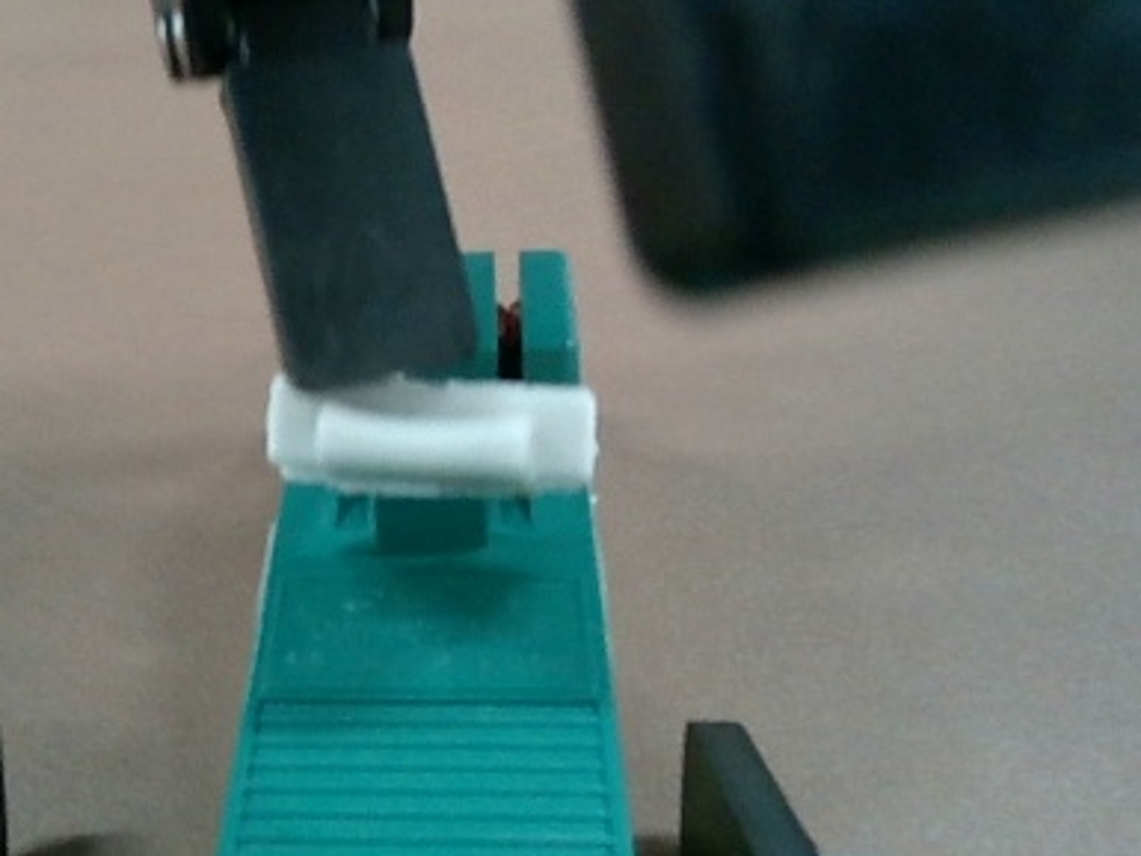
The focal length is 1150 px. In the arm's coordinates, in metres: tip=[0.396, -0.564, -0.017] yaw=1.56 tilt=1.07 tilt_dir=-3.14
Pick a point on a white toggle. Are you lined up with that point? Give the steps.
White toggle: at (434, 439)
Spot straight below the gripper: (340, 790)
Error right in the image ≈ 0.016 m
Error up in the image ≈ -0.002 m
Image right, in the arm's axes = (cos(yaw), sin(yaw)) = (cos(1.56), sin(1.56)) = (0.011, 1.000)
Image up, in the arm's axes = (-sin(yaw), cos(yaw)) = (-1.000, 0.011)
Move = error right × image right + error up × image up = 0.016 × (0.011, 1.000) + (-0.002) × (-1.000, 0.011) = (0.002, 0.016) m
Goal = tip + move = (0.396, -0.564) + (0.002, 0.016) = (0.398, -0.548) m
Length of the move = √(0.002² + 0.016²) = 0.016 m
Lined up (within 0.02 m)? 0.016 < 0.02, so yes
